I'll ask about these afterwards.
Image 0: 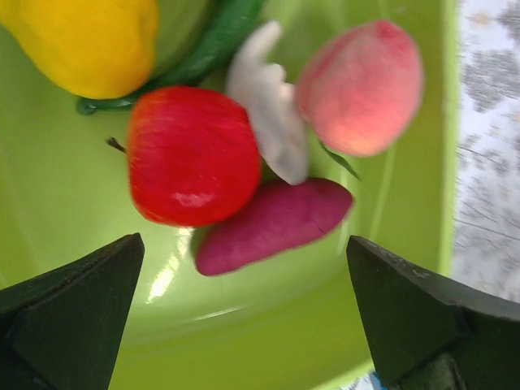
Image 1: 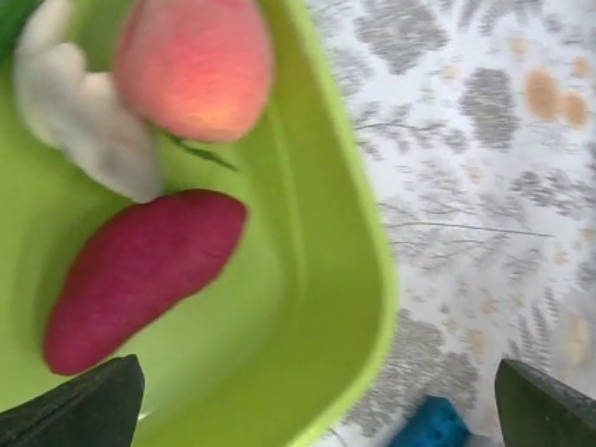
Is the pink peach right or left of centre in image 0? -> right
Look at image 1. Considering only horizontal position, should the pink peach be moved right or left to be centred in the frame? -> right
